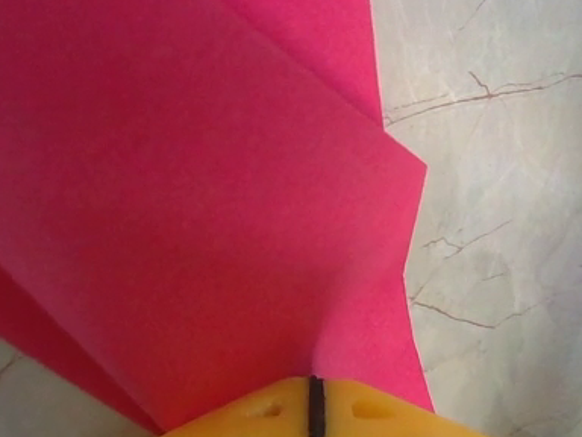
(1) how far is the pink paper sheet @ <141, 160> away from the gripper tips
A) 5.1 centimetres
B) 3.0 centimetres
Solution: A
